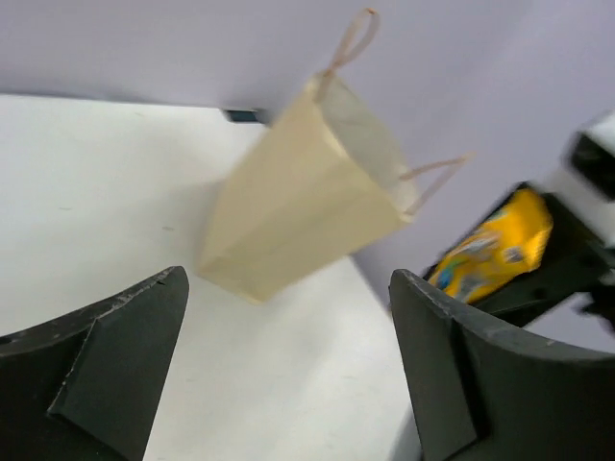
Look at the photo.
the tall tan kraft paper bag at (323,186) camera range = 41.6 cm
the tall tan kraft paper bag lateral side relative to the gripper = Right
